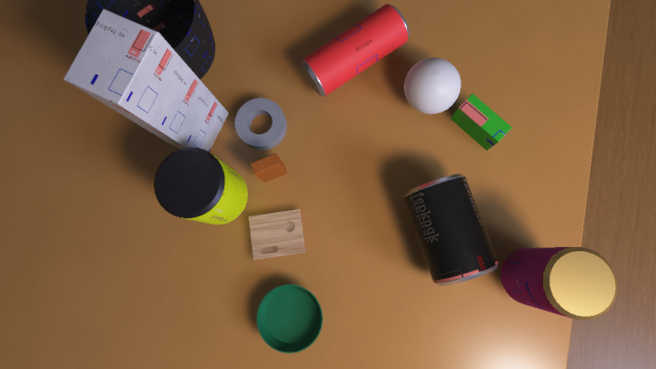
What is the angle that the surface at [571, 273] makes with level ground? 0°
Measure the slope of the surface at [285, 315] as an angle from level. 0°
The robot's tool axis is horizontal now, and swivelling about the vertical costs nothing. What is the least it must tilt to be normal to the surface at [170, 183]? 90°
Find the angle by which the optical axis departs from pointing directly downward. 9°
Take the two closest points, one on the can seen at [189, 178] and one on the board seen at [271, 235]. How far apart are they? 1 centimetre
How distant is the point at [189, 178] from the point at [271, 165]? 9 centimetres
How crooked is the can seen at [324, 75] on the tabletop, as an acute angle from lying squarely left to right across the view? 34°
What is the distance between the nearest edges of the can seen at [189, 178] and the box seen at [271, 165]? 2 centimetres
